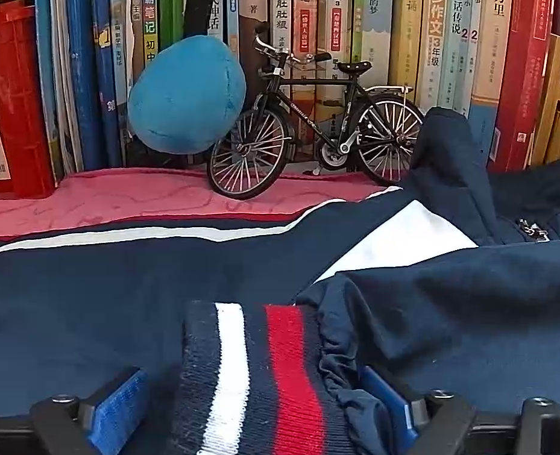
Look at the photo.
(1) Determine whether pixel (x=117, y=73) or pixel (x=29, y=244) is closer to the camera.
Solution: pixel (x=29, y=244)
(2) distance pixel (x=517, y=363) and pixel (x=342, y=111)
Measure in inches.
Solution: around 8.3 inches
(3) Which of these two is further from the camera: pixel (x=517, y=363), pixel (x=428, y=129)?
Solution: pixel (x=428, y=129)
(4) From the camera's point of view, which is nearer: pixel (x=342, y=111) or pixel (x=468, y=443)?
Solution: pixel (x=468, y=443)
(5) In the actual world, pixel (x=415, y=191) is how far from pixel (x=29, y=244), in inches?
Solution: around 8.2 inches
